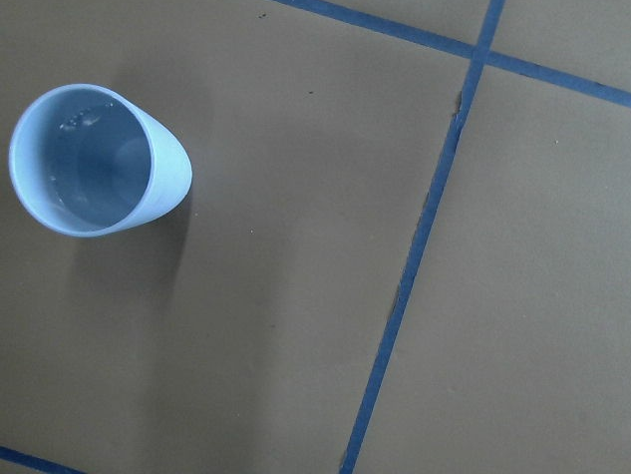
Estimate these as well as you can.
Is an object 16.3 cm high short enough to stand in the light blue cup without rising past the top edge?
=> No.
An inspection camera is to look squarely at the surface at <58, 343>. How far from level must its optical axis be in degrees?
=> 90°.
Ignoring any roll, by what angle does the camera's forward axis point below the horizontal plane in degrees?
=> 85°.
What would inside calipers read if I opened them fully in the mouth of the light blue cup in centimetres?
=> 7.3 cm.
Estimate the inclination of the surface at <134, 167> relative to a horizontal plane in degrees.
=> 15°.
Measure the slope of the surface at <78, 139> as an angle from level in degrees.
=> 86°.
